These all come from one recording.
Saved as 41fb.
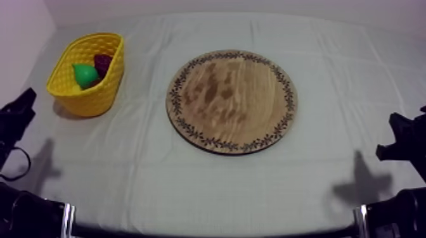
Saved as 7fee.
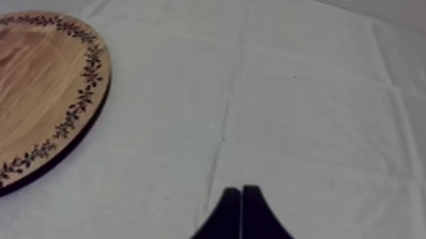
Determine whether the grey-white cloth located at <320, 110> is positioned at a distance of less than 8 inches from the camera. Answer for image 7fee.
No

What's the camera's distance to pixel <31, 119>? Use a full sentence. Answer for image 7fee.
Judging by eye, pixel <31, 119> is 12.6 inches from the camera.

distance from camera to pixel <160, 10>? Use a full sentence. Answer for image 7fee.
Relative to the camera, pixel <160, 10> sits at a depth of 19.6 inches.

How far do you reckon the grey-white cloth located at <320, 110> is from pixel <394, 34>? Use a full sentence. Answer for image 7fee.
In the real scene, the grey-white cloth located at <320, 110> and pixel <394, 34> are separated by 11.8 inches, point to point.

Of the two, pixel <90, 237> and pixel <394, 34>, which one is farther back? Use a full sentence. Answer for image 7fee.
Between pixel <90, 237> and pixel <394, 34>, the object deeper in the scene is pixel <394, 34>.

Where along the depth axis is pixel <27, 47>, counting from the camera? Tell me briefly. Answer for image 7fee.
Pixel <27, 47> has a depth from the camera of 15.8 inches.

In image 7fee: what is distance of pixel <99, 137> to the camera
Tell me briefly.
Pixel <99, 137> lies at roughly 12.9 inches from the camera.

